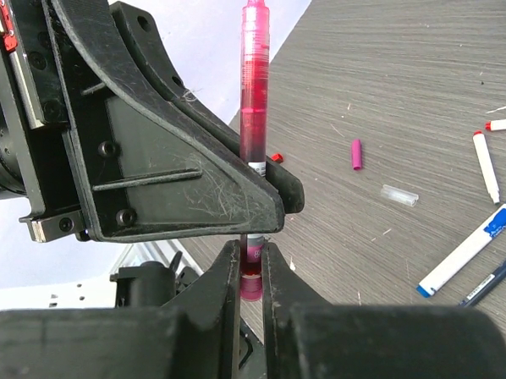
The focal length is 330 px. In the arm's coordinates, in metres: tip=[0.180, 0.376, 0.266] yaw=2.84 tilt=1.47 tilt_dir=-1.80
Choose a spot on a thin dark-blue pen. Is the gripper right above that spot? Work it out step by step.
Thin dark-blue pen: pixel (497, 273)
Going straight down, the gripper lands at: (249, 246)
Error right in the image ≈ 0.086 m
Error up in the image ≈ 0.040 m (as if seen from straight overhead; perspective puts the point's pixel below the landing spot)
Image right, in the arm's axes = (cos(yaw), sin(yaw)) = (cos(2.84), sin(2.84)) = (-0.955, 0.297)
Image up, in the arm's axes = (-sin(yaw), cos(yaw)) = (-0.297, -0.955)
Move = error right × image right + error up × image up = 0.086 × (-0.955, 0.297) + 0.040 × (-0.297, -0.955) = (-0.094, -0.013) m
Goal = tip + move = (0.180, 0.376) + (-0.094, -0.013) = (0.086, 0.363) m
Length of the move = √((-0.094)² + (-0.013)²) = 0.095 m
Lined up (within 0.02 m)? 0.095 ≥ 0.02, so no
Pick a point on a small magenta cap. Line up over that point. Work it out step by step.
Small magenta cap: pixel (356, 154)
Going straight down, the gripper lands at: (249, 246)
Error right in the image ≈ -0.008 m (as if seen from straight overhead; perspective puts the point's pixel right of the landing spot)
Error up in the image ≈ 0.224 m
Image right, in the arm's axes = (cos(yaw), sin(yaw)) = (cos(2.84), sin(2.84)) = (-0.955, 0.297)
Image up, in the arm's axes = (-sin(yaw), cos(yaw)) = (-0.297, -0.955)
Move = error right × image right + error up × image up = -0.008 × (-0.955, 0.297) + 0.224 × (-0.297, -0.955) = (-0.059, -0.216) m
Goal = tip + move = (0.180, 0.376) + (-0.059, -0.216) = (0.121, 0.160) m
Length of the move = √((-0.059)² + (-0.216)²) = 0.224 m
Lined up to begin with (within 0.02 m)? 0.224 ≥ 0.02, so no
